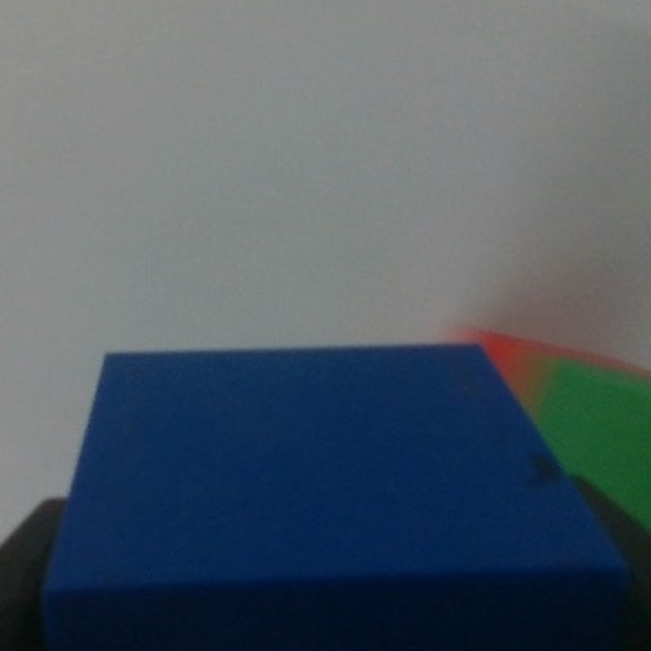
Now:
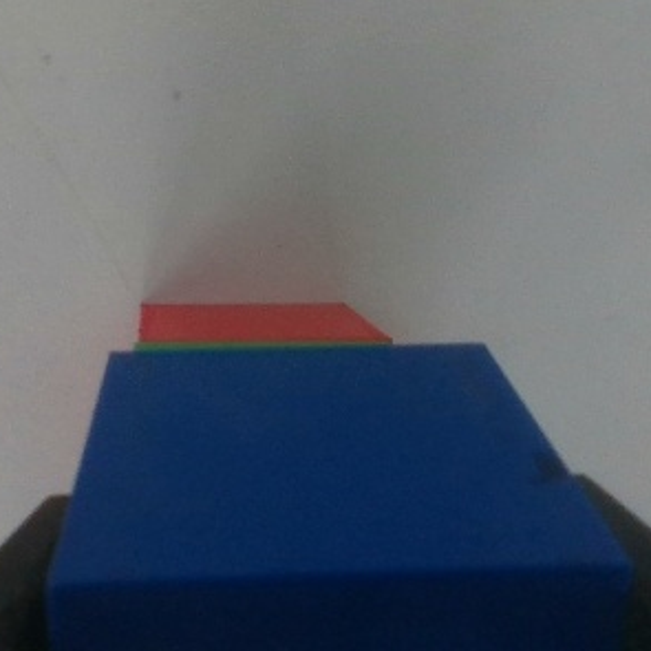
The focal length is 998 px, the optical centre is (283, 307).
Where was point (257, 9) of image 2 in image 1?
[605, 127]
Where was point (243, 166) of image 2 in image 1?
[568, 240]
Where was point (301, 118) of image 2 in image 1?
[617, 213]
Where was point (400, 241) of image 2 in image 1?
out of view
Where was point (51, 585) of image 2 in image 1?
on the gripper
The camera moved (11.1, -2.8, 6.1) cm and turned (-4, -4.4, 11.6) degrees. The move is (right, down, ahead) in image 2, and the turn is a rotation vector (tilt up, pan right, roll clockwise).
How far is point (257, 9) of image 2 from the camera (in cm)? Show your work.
Same point in image 1: (605, 127)
Lens distortion: small
Corrected for the turn = (605, 127) rotated by (4, 4.4, -11.6) degrees = (646, -24)
Disparity in x = 646 - 257 = 389 px
Pixels from centre = 646 - 283 = 363 px
Depth = (focal length × move right - pixels from centre × move ahead) / disparity = (998 × 11.1 - 363 × 6.1) / 389 = (11077.8 - 2214.3) / 389 = 8863.5 / 389 = 22.8 cm
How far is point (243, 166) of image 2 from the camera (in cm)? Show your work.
Same point in image 1: (568, 240)
Lens distortion: small
Corrected for the turn = (568, 240) rotated by (4, 4.4, -11.6) degrees = (628, 101)
Disparity in x = 628 - 243 = 385 px
Pixels from centre = 628 - 283 = 345 px
Depth = (focal length × move right - pixels from centre × move ahead) / disparity = (998 × 11.1 - 345 × 6.1) / 385 = (11077.8 - 2104.5) / 385 = 8973.3 / 385 = 23.3 cm
